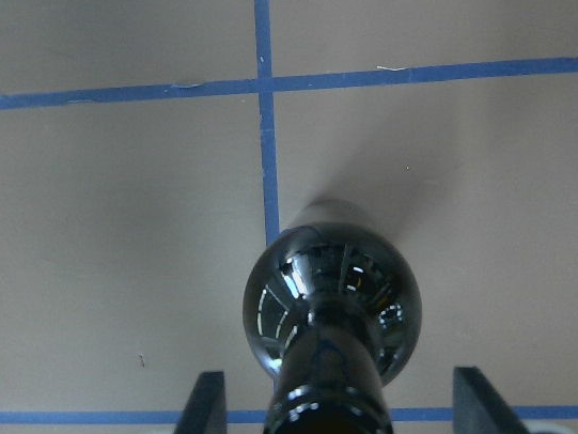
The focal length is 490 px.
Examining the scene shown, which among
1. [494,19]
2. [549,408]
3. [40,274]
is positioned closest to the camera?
[494,19]

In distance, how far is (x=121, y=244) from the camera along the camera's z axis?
0.36m

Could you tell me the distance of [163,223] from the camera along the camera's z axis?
1.177ft

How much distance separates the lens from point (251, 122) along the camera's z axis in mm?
343

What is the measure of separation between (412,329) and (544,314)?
0.631 feet

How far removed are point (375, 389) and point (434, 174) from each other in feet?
0.79

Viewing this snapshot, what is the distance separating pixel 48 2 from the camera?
1.141 ft

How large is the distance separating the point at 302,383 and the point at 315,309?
0.05m

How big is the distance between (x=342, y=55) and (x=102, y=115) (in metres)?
0.17

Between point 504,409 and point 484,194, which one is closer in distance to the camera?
point 504,409

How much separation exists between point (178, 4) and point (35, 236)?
19.8 centimetres

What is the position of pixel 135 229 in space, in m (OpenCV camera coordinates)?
(-0.111, 0.009, 0.362)

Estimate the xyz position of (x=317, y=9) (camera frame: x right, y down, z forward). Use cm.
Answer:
(1.9, -14.0, 32.9)

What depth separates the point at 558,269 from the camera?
332 mm

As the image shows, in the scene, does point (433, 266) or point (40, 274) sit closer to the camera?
point (433, 266)

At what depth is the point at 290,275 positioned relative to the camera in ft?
0.62

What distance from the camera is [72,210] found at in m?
0.36

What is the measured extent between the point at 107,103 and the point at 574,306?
35.5 centimetres

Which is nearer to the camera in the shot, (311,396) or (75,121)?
(311,396)

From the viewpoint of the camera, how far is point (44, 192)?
366mm

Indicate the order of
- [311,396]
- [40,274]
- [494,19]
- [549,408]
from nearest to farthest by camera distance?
1. [311,396]
2. [494,19]
3. [549,408]
4. [40,274]

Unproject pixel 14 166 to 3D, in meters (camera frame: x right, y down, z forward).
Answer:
(-0.201, -0.037, 0.365)

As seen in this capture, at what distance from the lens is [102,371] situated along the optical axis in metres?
0.38
